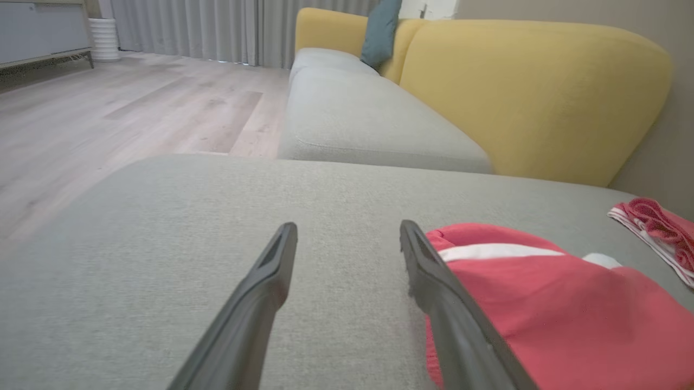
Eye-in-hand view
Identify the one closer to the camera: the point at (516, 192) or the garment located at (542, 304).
The garment located at (542, 304) is nearer the lens.

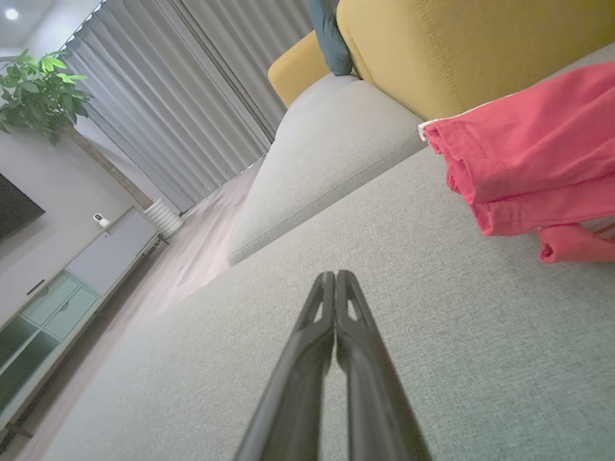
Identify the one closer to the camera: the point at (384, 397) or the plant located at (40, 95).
The point at (384, 397) is nearer the lens.

